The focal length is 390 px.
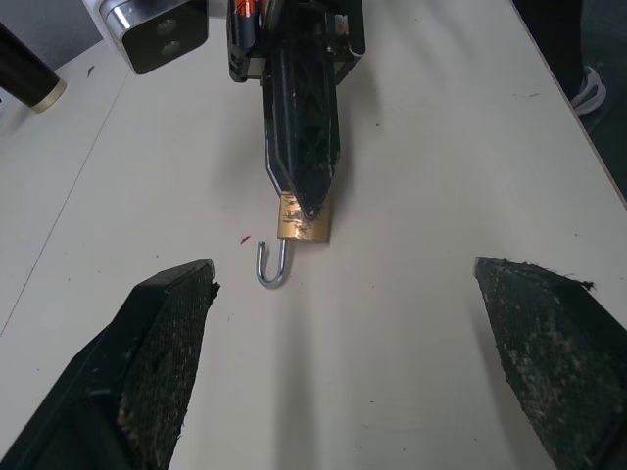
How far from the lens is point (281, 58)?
0.161 m

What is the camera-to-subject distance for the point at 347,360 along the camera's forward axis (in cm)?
14.5

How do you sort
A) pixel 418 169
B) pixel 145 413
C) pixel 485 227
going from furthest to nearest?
1. pixel 418 169
2. pixel 485 227
3. pixel 145 413

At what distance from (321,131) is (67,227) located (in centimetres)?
27.0

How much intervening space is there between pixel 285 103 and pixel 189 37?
5.2cm

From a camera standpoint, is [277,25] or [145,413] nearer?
[145,413]

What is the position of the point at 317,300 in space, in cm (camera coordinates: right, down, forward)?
(0.2, 2.6, 16.5)

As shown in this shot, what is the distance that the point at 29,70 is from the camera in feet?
1.817

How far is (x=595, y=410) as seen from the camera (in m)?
0.061

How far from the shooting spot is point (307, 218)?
17.0 cm

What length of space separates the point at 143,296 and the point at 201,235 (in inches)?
6.21

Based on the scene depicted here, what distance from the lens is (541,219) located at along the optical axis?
0.138 m

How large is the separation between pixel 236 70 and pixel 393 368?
0.468 ft

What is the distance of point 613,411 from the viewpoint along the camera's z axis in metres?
0.057

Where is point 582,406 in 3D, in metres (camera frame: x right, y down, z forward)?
(0.045, 0.028, 0.064)

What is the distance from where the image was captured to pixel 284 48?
0.160 m

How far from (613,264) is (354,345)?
0.295ft

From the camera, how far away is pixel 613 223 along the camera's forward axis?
0.412ft

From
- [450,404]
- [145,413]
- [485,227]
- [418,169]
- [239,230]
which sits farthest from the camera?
[239,230]

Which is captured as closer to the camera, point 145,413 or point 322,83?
point 145,413

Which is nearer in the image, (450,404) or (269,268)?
(450,404)

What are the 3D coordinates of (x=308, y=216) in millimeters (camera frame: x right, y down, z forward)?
(-2, -9, 169)

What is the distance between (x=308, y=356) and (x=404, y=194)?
0.081 meters
